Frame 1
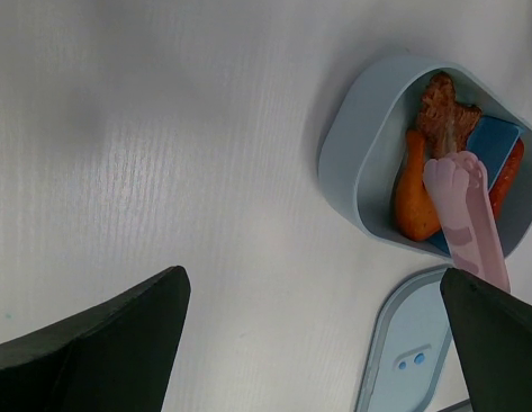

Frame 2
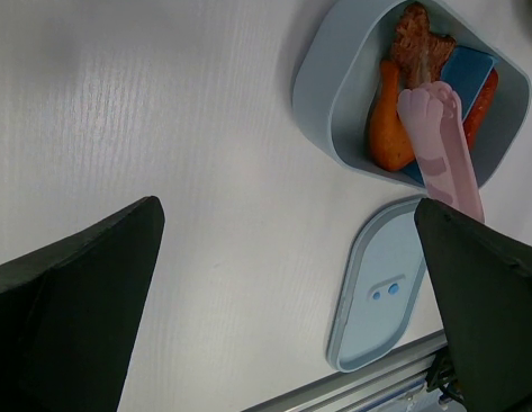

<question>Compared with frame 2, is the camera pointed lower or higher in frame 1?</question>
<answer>higher</answer>
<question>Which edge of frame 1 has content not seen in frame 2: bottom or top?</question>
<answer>top</answer>
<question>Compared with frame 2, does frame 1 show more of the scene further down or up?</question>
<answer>up</answer>
